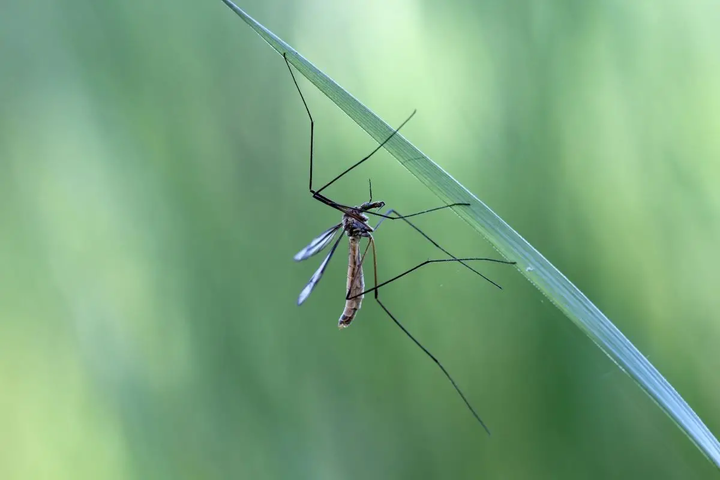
Q: So how far away from us is the crane fly in this picture?
A: Roughly 7.6 cm.
Q: Is point (330, 5) less than 10 cm away from where the picture was taken?
A: Yes
Q: distance from camera to point (211, 269)?
A: It's 7.7 cm away.
Q: what depth is point (309, 173) at
A: Estimated at 7.9 cm.
